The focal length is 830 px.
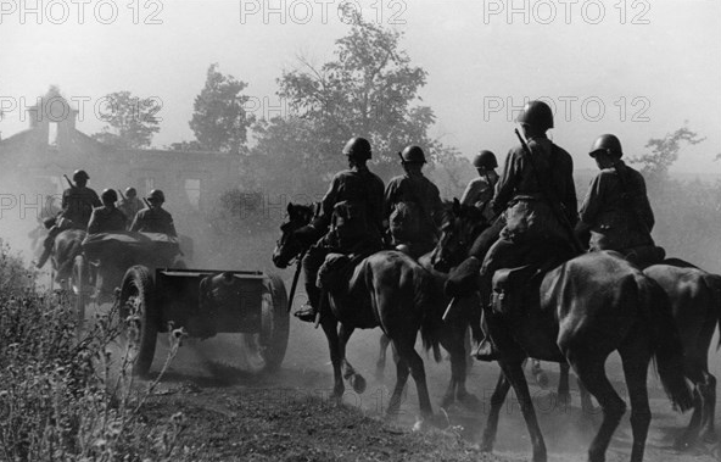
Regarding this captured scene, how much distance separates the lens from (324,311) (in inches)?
396

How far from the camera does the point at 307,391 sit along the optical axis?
400 inches

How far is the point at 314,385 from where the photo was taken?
11.3 meters

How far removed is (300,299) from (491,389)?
10633 millimetres

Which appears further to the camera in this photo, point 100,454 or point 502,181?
point 502,181

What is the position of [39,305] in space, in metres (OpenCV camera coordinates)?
(-2.97, 0.69, 7.69)

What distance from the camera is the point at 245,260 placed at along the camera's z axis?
27.9m

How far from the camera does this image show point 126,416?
4.32m

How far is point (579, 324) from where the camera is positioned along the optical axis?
22.0ft

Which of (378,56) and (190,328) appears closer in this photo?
(190,328)

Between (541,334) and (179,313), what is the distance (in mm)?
5320

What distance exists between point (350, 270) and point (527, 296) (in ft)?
9.33

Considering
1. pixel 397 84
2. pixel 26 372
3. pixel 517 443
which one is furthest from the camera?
pixel 397 84

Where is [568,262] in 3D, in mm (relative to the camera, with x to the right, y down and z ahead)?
(1730, 264, 6925)

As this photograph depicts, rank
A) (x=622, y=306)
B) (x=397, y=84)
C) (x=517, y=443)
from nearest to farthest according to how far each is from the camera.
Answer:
(x=622, y=306)
(x=517, y=443)
(x=397, y=84)

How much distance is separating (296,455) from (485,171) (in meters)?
6.74

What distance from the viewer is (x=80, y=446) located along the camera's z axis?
13.0 feet

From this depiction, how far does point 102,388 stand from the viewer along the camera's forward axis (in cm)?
442

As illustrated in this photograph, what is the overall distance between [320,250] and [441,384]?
324cm

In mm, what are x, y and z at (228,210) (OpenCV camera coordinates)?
(-5651, -886, 35522)

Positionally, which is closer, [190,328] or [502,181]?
[502,181]

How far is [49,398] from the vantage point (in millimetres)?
4412

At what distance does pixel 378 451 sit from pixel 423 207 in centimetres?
499
